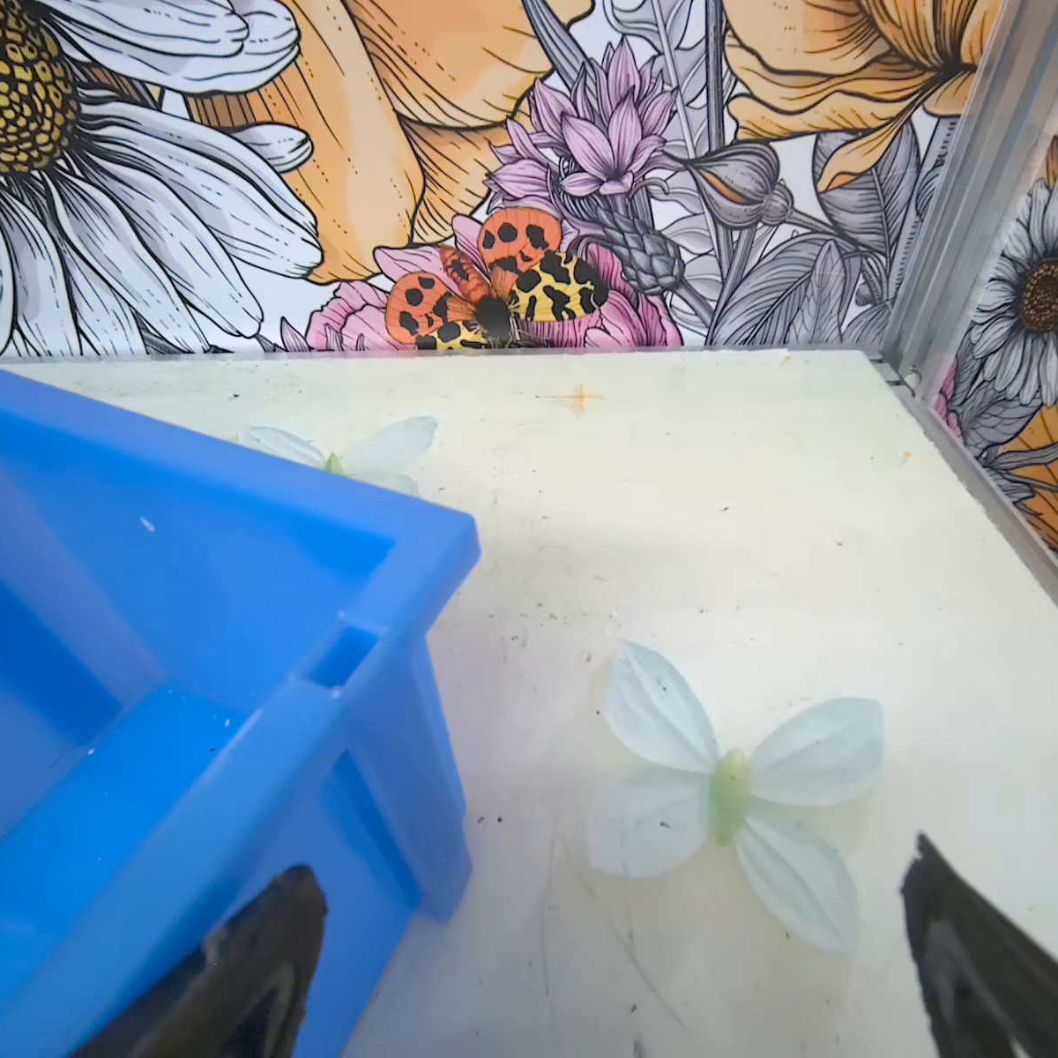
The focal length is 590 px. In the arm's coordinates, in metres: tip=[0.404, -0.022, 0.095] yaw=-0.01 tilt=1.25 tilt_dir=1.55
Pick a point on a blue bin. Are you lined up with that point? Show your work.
Blue bin: at (110, 685)
Where the gripper would land if it went straight down: (601, 1011)
Error right in the picture: about -0.163 m
Error up in the picture: about 0.078 m
Picture right, in the arm's axes = (cos(yaw), sin(yaw)) = (cos(-0.01), sin(-0.01)) = (1.000, -0.010)
Picture up, in the arm's axes = (-sin(yaw), cos(yaw)) = (0.010, 1.000)
Move = error right * picture right + error up * picture up = -0.163 * (1.000, -0.010) + 0.078 * (0.010, 1.000) = (-0.162, 0.080) m
Goal = tip + move = (0.404, -0.022) + (-0.162, 0.080) = (0.242, 0.058) m
Distance to move = sqrt((-0.162)^2 + 0.080^2) = 0.181 m
Lined up (within 0.02 m)? 0.181 >= 0.02, so no
